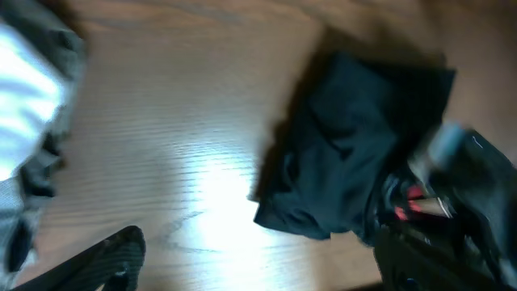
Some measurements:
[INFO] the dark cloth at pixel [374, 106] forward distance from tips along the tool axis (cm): 17.9
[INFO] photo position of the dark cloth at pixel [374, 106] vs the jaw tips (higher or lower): higher
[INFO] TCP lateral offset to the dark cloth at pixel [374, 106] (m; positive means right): +0.113
